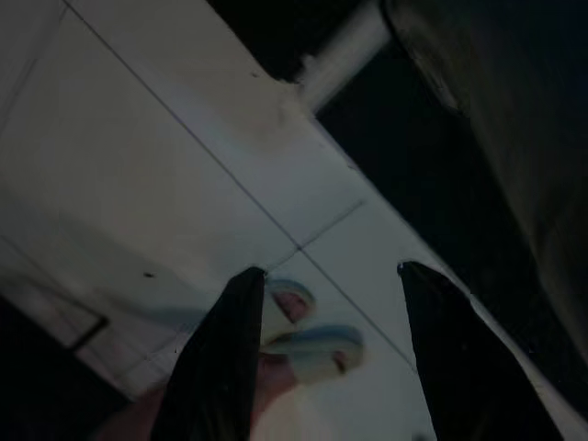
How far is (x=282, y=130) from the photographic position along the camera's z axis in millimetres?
712

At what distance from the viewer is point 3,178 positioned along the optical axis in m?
0.85

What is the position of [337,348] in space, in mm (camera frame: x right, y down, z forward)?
(97, 314, 907)

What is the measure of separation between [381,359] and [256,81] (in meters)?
0.70

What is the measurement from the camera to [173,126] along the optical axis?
2.436 feet

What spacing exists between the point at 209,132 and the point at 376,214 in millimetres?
371

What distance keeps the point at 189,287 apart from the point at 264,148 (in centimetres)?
40.3

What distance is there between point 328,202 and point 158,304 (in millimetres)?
523

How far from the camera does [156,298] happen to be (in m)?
0.95

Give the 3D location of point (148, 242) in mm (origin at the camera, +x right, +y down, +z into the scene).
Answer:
(-347, 53, 870)

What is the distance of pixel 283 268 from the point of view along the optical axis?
2.792 ft

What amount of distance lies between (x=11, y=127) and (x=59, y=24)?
276mm

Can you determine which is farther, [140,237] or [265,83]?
[140,237]

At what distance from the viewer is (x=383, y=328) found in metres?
0.88

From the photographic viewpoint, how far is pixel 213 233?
32.91 inches

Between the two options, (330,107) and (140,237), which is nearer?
(330,107)

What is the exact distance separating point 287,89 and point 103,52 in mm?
358

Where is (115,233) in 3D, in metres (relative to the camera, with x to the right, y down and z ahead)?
(-0.426, 0.034, 0.873)

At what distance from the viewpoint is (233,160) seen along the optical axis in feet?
2.47

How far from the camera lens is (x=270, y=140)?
72.3cm

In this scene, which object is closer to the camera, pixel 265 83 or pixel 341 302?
pixel 265 83
